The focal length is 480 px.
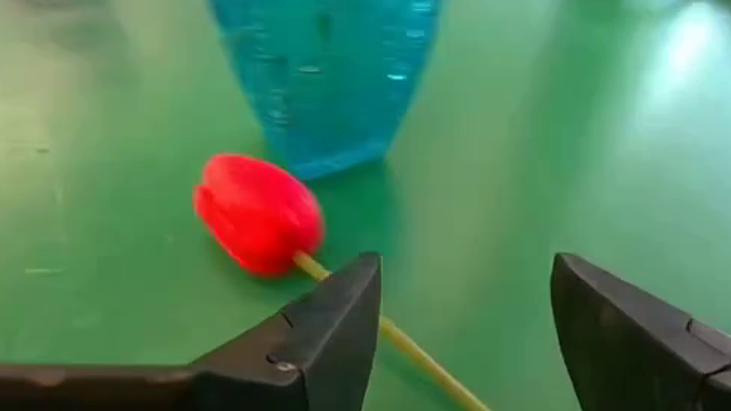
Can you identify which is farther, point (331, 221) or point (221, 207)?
point (331, 221)

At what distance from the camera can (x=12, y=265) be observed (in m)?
0.181

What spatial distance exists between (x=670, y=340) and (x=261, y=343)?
5.7 centimetres

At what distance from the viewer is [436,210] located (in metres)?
0.215

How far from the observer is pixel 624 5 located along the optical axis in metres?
0.427

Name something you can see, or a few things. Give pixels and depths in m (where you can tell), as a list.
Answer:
- blue glass vase (320, 33)
- red bud (259, 213): 0.176 m

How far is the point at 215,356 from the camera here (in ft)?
0.211

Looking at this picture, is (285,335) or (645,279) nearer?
(285,335)

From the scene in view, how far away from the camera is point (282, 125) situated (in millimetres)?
184

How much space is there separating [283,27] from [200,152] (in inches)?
3.79

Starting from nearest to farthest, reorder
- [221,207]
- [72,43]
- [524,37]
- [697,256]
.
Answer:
[221,207], [697,256], [72,43], [524,37]

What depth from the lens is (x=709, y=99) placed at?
0.315 metres

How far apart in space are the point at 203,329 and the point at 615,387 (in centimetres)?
13.3

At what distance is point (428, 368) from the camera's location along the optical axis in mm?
157

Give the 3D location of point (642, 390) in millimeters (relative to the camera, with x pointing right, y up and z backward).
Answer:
(38, -25, -63)

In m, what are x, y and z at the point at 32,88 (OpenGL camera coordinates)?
(-0.170, 0.060, -0.260)

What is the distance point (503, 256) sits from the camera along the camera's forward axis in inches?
7.77

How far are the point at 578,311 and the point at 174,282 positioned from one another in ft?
0.474
